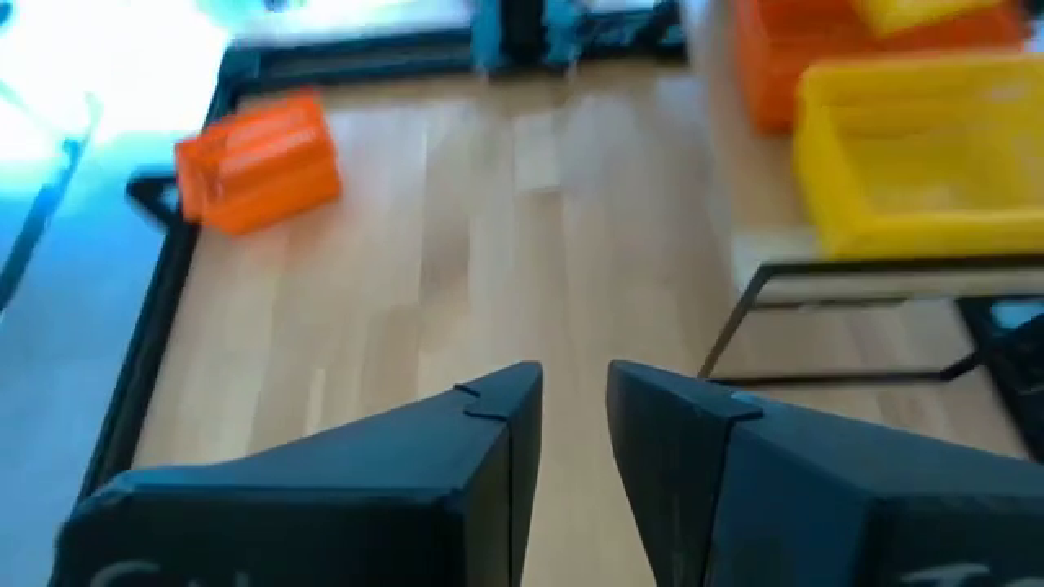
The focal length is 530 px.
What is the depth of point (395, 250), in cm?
54.2
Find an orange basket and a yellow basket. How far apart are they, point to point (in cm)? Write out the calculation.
Orange basket: at (269, 157), depth: about 60.2 cm
Yellow basket: at (919, 139), depth: about 34.4 cm
Difference in the image plane: about 55.6 cm
Depth difference = 60.2 - 34.4 = 25.8 cm
Distance = sqrt(difference in the image plane^2 + depth difference^2) = sqrt(55.6^2 + 25.8^2) = 61.3 cm
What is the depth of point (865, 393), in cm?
43.3
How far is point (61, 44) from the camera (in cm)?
228.6
